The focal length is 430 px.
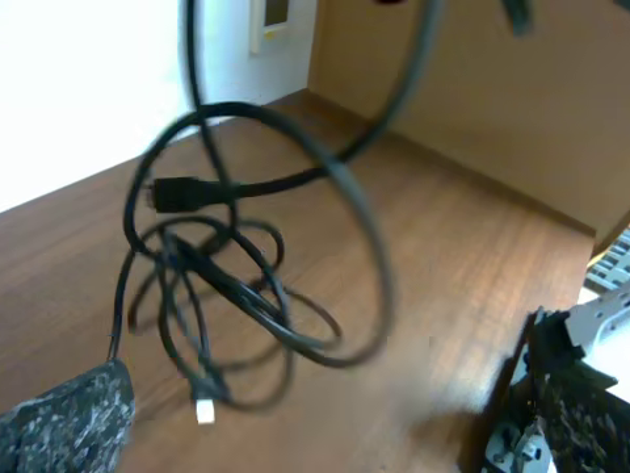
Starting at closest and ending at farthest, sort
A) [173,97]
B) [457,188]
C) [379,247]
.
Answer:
[379,247], [173,97], [457,188]

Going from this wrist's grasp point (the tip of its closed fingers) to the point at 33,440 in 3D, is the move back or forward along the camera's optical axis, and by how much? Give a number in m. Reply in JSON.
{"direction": "back", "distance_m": 0.026}

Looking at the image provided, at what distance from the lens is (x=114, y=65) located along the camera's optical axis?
2.309 feet

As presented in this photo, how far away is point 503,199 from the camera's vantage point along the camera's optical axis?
931 mm

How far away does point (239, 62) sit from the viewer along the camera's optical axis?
0.92m

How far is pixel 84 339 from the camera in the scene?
0.54m

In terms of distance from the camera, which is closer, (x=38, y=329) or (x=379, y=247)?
(x=38, y=329)

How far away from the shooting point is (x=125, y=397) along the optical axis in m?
0.10

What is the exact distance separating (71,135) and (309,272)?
1.436 ft

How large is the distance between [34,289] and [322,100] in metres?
0.81

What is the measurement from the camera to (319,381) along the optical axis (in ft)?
1.78

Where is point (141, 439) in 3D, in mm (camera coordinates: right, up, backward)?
(-184, -216, -465)

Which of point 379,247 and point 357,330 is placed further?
point 379,247

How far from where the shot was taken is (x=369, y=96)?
42.64 inches

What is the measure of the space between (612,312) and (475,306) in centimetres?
28.6

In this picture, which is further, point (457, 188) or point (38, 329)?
point (457, 188)

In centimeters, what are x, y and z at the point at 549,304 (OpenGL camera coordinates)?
(40.6, -11.7, -70.8)

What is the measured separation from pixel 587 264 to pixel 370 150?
518 millimetres

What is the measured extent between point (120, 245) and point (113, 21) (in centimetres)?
33.9

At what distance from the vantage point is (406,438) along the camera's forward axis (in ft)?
1.65

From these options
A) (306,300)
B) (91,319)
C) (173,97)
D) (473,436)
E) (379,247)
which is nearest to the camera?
(473,436)

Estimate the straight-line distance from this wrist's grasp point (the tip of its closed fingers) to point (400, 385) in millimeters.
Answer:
497

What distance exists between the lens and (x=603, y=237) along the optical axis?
34.96 inches

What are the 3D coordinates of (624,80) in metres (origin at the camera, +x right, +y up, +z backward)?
(0.566, 0.285, -0.734)

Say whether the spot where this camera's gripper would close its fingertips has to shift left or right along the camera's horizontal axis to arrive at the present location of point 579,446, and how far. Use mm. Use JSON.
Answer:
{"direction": "right", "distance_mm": 45}

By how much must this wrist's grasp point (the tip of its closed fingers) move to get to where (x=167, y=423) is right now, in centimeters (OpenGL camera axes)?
(-16.8, -17.2, -38.4)

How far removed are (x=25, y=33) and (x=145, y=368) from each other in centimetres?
46.3
